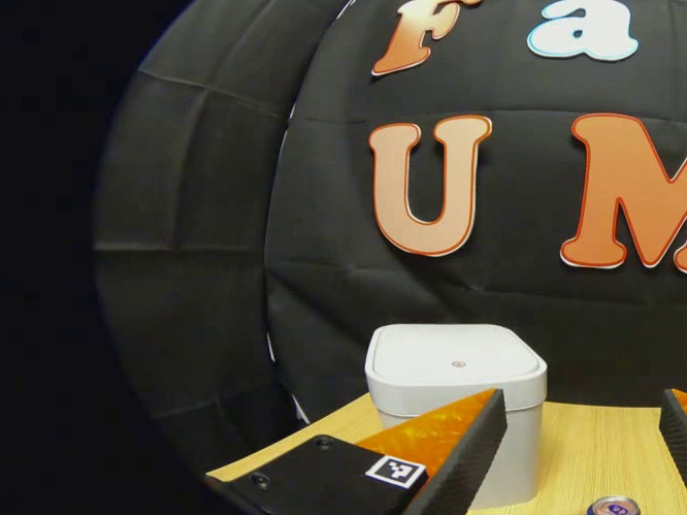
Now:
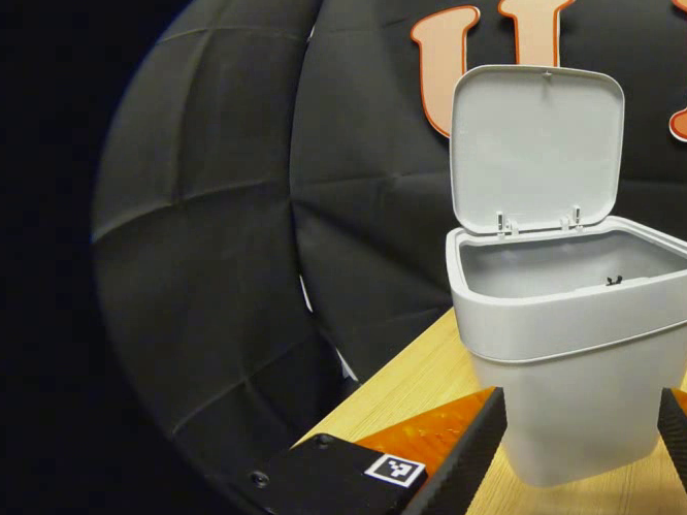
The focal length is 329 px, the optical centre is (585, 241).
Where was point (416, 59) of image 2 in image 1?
[371, 166]
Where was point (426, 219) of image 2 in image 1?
[373, 307]
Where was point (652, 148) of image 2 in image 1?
[549, 267]
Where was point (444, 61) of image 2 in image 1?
[391, 175]
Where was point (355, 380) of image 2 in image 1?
[306, 421]
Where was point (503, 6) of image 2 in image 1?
[437, 131]
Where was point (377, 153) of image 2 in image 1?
[336, 244]
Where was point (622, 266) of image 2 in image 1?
hidden
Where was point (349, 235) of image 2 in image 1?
[310, 307]
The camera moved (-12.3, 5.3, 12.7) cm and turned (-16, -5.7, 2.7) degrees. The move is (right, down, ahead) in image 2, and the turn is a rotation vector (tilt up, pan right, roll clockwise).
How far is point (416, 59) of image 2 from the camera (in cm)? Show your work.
Match in image 1: (371, 166)
Lens distortion: too large to triangulate
Depth by eye ≈ 48.2 cm
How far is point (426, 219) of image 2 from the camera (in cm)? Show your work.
Match in image 1: (373, 307)
Lens distortion: too large to triangulate
Depth by eye ≈ 59.4 cm
